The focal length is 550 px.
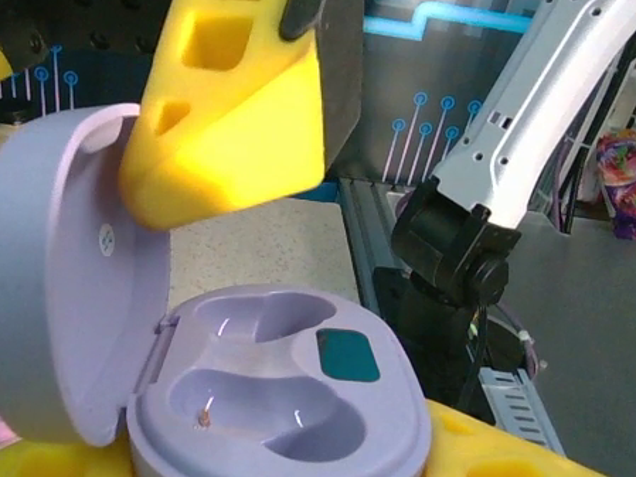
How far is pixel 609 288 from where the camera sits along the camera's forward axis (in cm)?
66.3

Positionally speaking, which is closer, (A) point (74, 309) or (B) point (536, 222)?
(A) point (74, 309)

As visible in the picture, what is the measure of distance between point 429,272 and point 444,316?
56 millimetres

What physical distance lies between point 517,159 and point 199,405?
0.37 meters

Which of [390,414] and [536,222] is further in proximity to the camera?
[536,222]

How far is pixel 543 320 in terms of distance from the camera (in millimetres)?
584

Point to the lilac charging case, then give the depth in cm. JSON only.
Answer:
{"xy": [288, 474], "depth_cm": 5.7}

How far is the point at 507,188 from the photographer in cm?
40.1

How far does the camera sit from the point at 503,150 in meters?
0.40

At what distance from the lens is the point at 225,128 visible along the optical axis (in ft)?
0.27

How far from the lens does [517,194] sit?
40.8 cm

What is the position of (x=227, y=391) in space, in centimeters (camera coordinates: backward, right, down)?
(-7.2, -1.2, 2.0)

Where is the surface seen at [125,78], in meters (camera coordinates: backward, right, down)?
(-0.674, -0.243, -0.202)

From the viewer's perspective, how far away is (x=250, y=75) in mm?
81

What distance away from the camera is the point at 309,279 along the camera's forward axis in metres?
0.56

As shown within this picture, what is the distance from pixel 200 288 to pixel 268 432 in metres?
0.46

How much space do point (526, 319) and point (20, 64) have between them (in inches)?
21.10

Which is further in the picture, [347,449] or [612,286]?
[612,286]
